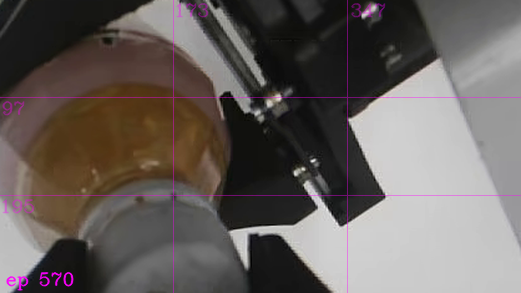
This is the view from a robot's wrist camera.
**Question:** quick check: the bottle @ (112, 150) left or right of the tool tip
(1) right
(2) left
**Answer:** 2

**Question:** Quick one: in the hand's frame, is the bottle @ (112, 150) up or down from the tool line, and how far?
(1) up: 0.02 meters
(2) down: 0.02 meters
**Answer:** 1

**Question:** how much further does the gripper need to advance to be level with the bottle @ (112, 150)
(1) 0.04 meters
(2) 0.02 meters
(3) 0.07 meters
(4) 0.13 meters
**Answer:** 2

